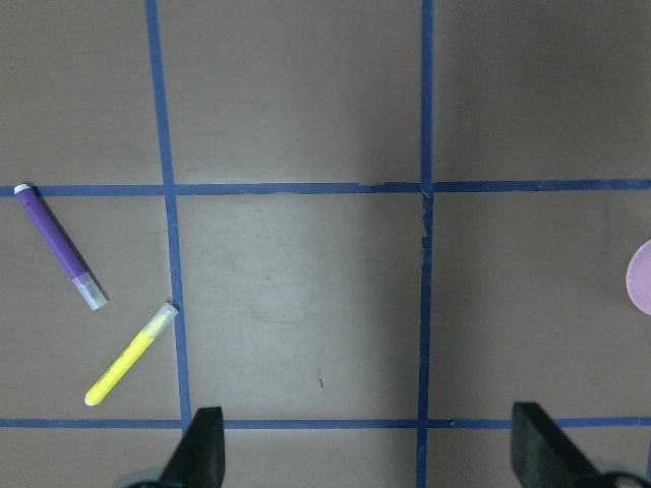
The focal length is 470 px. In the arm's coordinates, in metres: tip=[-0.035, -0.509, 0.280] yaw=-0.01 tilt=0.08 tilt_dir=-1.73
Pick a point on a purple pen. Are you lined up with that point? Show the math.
Purple pen: at (23, 192)
Spot straight below the gripper: (345, 251)
Error right in the image: about -0.293 m
Error up in the image: about 0.058 m
Image right, in the arm's axes = (cos(yaw), sin(yaw)) = (cos(-0.01), sin(-0.01)) = (1.000, -0.010)
Image up, in the arm's axes = (-sin(yaw), cos(yaw)) = (0.010, 1.000)
Move = error right * image right + error up * image up = -0.293 * (1.000, -0.010) + 0.058 * (0.010, 1.000) = (-0.292, 0.061) m
Goal = tip + move = (-0.035, -0.509) + (-0.292, 0.061) = (-0.327, -0.448) m
Distance to move = sqrt((-0.292)^2 + 0.061^2) = 0.298 m
Lined up (within 0.02 m)? 0.298 >= 0.02, so no
